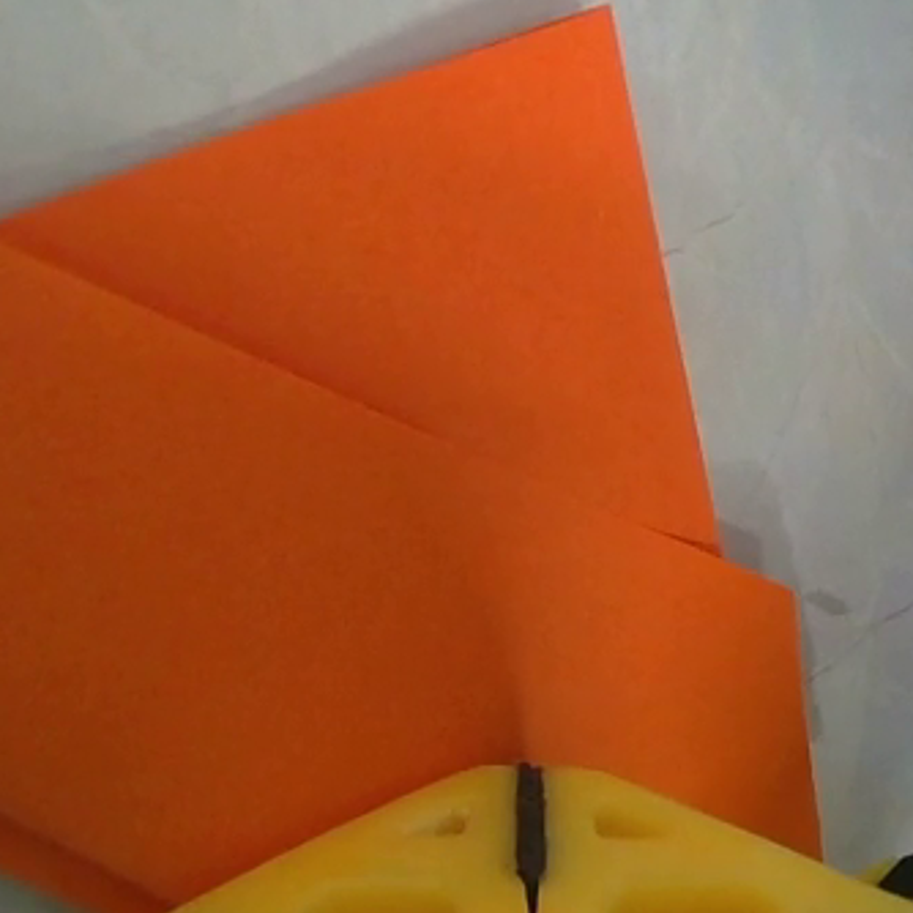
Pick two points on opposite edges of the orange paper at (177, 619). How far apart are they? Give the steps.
True span ≈ 3.6 cm
Endpoints: (60, 887), (284, 376)
Apparent span = √((284 - 60)² + (887 - 376)²) = 558 px
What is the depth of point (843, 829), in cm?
13.8
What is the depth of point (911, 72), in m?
0.119
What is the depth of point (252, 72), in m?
0.068
